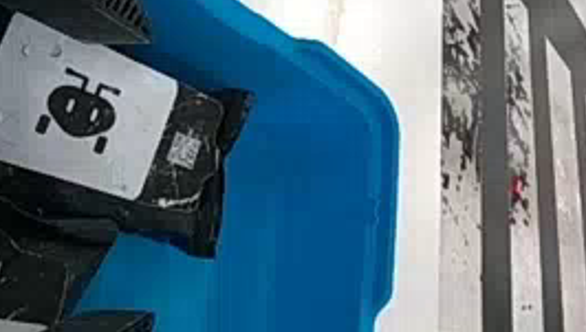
Give me the depth of point (567,214). -> 3.02 metres
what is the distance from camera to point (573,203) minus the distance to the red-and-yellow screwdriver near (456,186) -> Not in view
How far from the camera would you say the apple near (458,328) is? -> No apple in this image
Give a pixel on the bin, and its distance along the optical axis in meters. -> (377,144), 0.27 metres
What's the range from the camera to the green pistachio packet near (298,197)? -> No green pistachio packet in view
